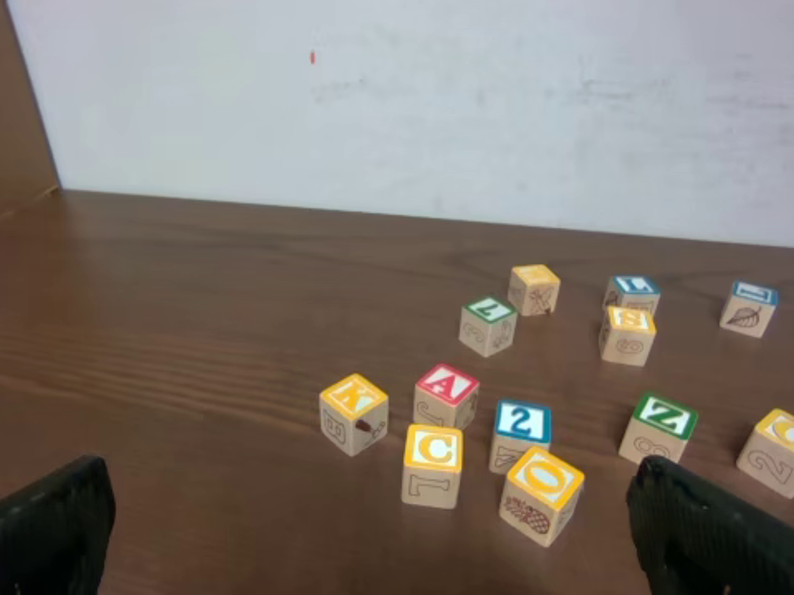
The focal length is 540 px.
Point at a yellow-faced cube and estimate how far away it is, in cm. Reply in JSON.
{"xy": [353, 402], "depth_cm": 31.0}
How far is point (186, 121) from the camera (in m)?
0.617
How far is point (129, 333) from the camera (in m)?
0.420
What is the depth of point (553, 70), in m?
0.520
